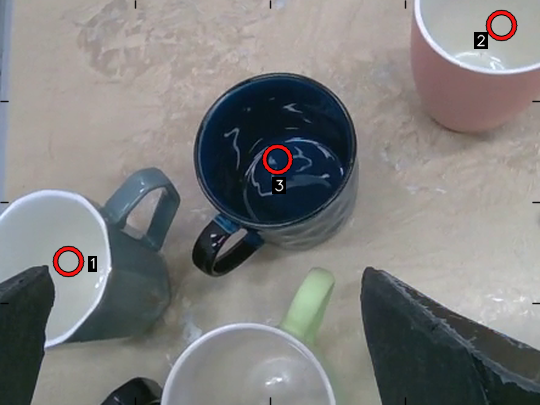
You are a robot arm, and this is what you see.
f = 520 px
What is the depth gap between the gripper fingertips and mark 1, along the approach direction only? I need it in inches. 3 in.
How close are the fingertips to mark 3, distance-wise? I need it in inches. 9 in.
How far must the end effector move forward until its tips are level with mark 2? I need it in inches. 8 in.
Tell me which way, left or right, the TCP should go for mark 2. Right.
